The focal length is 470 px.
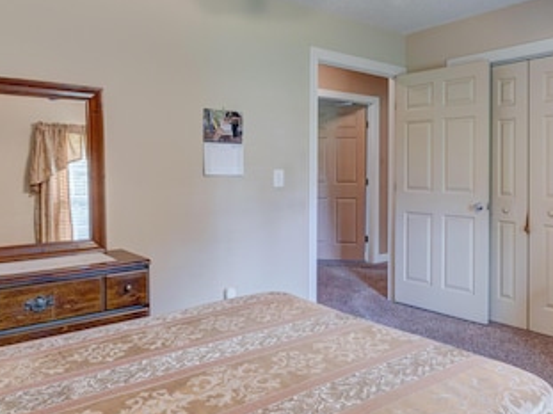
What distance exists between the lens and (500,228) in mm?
3404

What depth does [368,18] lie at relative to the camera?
11.9ft

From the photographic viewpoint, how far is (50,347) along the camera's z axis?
156 centimetres

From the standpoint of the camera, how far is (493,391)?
1.07m

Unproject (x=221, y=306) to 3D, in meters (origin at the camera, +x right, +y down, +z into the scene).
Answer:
(-0.18, 0.38, 1.90)

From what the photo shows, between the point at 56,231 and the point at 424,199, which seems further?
the point at 424,199

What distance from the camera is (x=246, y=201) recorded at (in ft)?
11.0

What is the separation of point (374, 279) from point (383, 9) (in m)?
2.86

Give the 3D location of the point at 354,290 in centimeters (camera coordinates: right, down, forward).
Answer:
(82, 82, 461)

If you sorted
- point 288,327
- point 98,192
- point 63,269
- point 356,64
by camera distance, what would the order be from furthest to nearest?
point 356,64 → point 98,192 → point 63,269 → point 288,327

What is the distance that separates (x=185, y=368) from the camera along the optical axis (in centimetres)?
133

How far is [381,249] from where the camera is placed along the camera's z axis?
236 inches

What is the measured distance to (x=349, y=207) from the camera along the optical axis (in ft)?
20.2

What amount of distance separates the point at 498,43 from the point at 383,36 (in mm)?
1023

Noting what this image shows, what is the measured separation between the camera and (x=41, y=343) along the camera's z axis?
1615 millimetres

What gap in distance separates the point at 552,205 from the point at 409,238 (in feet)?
4.13

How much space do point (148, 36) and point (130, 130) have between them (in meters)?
0.58

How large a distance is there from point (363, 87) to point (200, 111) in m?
3.12

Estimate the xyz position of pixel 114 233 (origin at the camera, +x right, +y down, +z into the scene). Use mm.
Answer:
(-874, 138, 2922)

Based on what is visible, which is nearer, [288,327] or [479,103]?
[288,327]

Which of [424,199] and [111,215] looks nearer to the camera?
[111,215]

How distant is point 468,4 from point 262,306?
8.90 ft

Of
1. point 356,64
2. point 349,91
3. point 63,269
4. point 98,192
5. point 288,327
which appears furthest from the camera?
point 349,91
